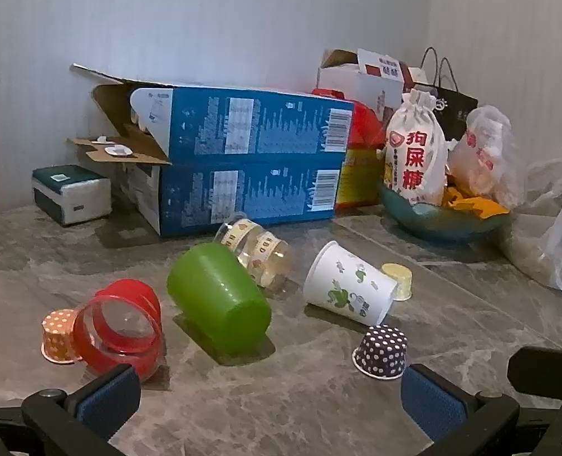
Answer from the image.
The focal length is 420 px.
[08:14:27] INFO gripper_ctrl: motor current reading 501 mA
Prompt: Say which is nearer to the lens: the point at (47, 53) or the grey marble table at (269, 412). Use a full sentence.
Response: Of the grey marble table at (269, 412) and the point at (47, 53), the one nearer the lens is the grey marble table at (269, 412).

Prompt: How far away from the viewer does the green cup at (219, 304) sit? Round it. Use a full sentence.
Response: In camera coordinates, the green cup at (219, 304) has a depth of 32 cm.

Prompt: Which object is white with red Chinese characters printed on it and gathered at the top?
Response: A drawstring bag

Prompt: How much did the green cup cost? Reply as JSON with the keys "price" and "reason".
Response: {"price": null, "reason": "The photo doesn't show what the green cup cost."}

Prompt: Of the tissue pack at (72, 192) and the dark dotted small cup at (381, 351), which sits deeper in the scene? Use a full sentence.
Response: Between the tissue pack at (72, 192) and the dark dotted small cup at (381, 351), the object deeper in the scene is the tissue pack.

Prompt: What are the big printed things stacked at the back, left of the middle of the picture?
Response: They are blue cardboard boxes, stacked one on top of the other.

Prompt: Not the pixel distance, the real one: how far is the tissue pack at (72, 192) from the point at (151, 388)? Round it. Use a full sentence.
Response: The straight-line distance between the tissue pack at (72, 192) and the point at (151, 388) is 37 cm.

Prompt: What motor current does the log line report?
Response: 501 mA

